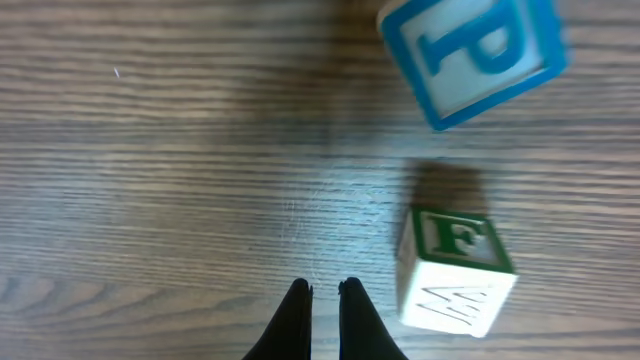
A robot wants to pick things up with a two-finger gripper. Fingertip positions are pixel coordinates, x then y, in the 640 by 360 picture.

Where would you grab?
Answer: [[373, 300], [539, 195]]

